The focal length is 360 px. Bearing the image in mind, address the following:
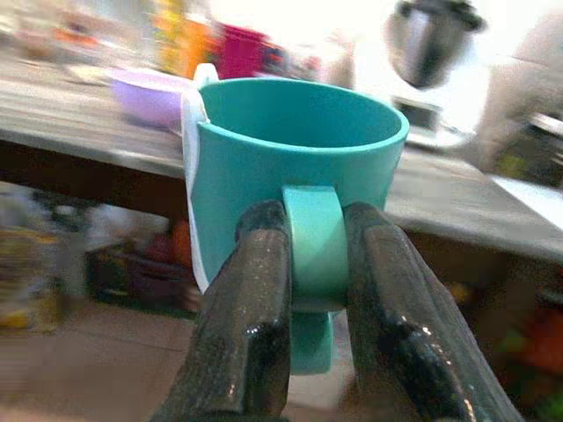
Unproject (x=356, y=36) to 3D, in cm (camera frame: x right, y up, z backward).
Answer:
(21.0, 47.2, -99.2)

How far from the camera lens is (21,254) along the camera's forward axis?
922 millimetres

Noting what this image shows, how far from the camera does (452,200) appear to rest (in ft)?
1.679

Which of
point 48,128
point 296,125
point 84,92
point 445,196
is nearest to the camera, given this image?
point 296,125

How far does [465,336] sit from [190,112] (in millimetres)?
92

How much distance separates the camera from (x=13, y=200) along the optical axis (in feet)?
3.038

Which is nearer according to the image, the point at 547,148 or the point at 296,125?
the point at 296,125

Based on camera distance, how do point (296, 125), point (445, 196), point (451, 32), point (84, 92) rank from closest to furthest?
point (296, 125) → point (445, 196) → point (84, 92) → point (451, 32)

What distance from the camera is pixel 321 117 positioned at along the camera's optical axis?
0.550ft

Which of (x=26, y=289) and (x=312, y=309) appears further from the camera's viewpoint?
(x=26, y=289)

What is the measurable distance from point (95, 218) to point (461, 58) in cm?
105.6

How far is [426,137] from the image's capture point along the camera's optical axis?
779mm

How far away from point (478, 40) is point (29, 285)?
129.6cm

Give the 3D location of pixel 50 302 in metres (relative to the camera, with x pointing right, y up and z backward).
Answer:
(-0.642, -0.270, -0.988)

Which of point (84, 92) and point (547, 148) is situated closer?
point (84, 92)

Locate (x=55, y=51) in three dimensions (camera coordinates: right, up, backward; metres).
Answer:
(-0.482, 0.330, -0.761)

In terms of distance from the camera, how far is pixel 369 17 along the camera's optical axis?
0.975m

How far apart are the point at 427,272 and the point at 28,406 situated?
1.081 m

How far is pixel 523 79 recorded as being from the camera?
0.942 meters

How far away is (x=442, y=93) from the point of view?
0.810 metres

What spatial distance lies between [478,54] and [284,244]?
95.1 cm

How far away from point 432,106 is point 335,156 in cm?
80.6

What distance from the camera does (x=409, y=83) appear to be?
0.817 m
